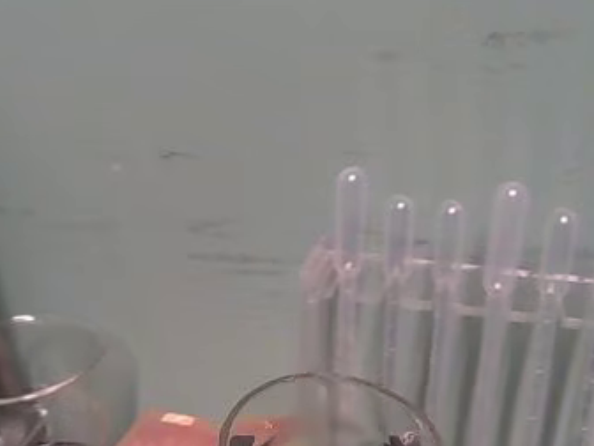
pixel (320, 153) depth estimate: 367 mm.
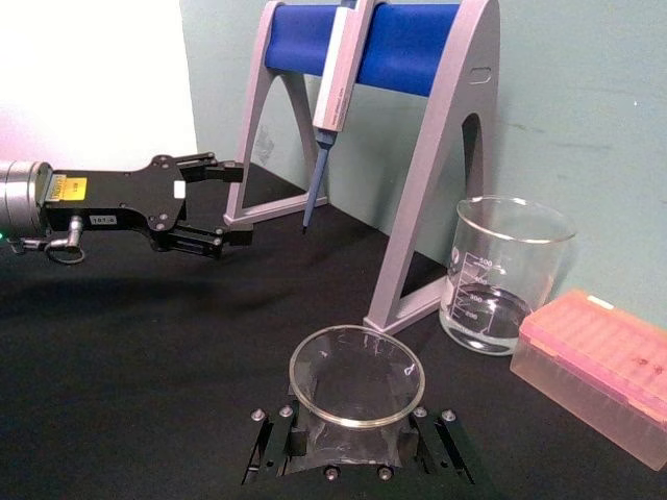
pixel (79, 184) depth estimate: 307 mm.
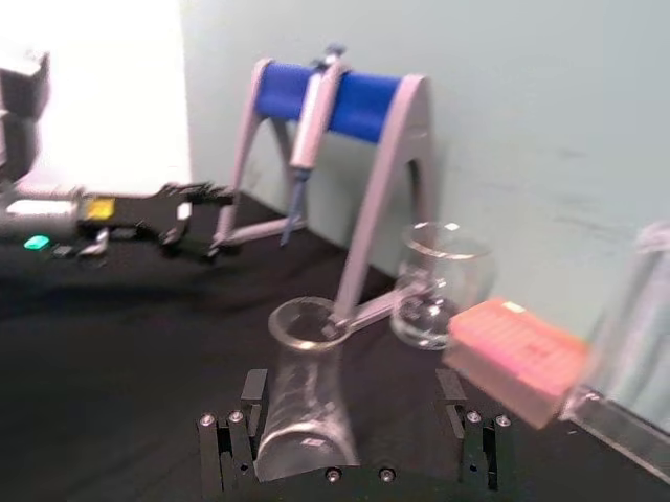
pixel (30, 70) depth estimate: 278 mm.
